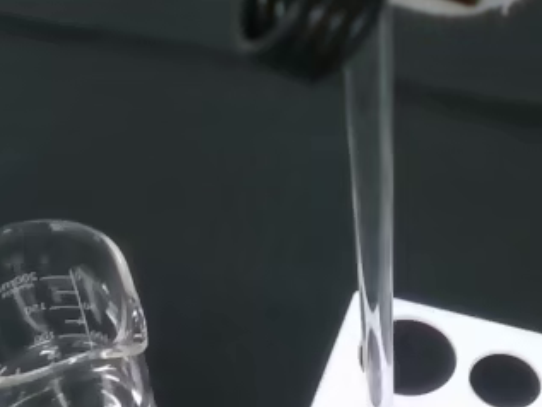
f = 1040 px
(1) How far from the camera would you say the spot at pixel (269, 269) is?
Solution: 48.0 centimeters.
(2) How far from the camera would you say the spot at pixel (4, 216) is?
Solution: 51.3 centimeters.
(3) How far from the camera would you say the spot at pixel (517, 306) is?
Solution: 45.6 centimeters.
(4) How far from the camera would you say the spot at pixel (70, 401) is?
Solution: 34.9 centimeters.
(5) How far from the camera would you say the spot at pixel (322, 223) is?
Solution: 49.8 centimeters.
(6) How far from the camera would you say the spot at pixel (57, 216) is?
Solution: 51.2 centimeters.
